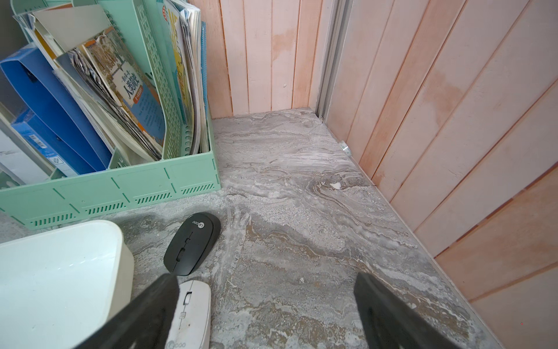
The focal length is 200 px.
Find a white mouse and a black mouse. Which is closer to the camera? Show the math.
White mouse: pixel (190, 311), depth ≈ 23.6 cm
Black mouse: pixel (191, 243), depth ≈ 29.5 cm
Depths: 23.6 < 29.5
Answer: white mouse
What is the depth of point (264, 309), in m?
0.261
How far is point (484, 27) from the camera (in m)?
0.252
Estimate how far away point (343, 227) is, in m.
0.340
